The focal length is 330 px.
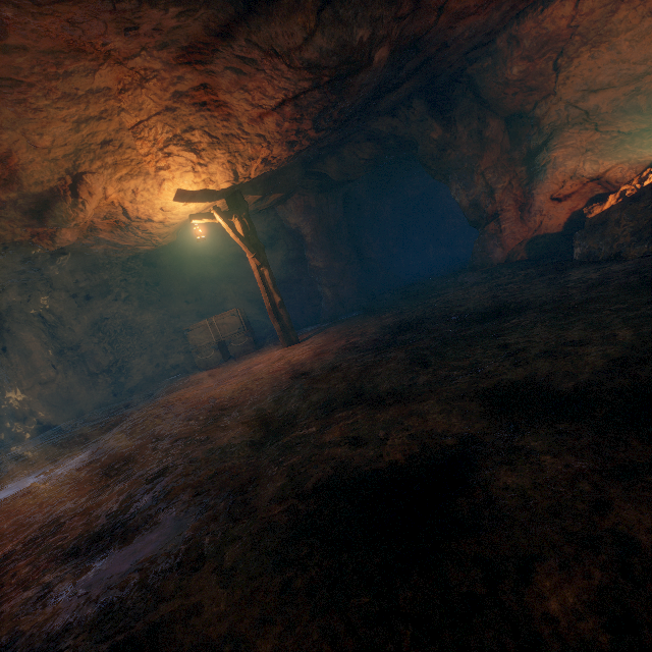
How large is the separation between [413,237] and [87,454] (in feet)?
60.2

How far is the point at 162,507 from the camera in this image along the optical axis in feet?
8.80

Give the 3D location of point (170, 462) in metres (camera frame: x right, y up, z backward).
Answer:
(-1.74, -1.52, -3.64)

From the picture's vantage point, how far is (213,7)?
172 inches

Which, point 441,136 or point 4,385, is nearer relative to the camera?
point 441,136

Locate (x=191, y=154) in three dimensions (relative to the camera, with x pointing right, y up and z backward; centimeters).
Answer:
(-297, 378, -718)

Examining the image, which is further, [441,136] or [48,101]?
[441,136]

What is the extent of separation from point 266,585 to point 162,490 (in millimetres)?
1870

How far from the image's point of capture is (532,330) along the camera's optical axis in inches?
140

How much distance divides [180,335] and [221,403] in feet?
34.2

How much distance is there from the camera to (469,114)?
350 inches

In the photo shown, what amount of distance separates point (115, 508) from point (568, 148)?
11154 millimetres

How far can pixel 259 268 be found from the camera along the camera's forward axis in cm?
941

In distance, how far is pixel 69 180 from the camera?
6523mm

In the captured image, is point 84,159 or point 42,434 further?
point 42,434

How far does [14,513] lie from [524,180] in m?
12.3

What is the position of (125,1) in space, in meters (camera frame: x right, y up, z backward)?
(-2.29, 3.71, -3.73)

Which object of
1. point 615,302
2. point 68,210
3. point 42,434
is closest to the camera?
point 615,302

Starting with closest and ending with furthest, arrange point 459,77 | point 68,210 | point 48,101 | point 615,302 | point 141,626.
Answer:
1. point 141,626
2. point 615,302
3. point 48,101
4. point 68,210
5. point 459,77

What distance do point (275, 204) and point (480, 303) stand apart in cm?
878

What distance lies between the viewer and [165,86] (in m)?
5.59

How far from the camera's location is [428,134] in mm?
9211

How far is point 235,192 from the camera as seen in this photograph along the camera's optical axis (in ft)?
30.1
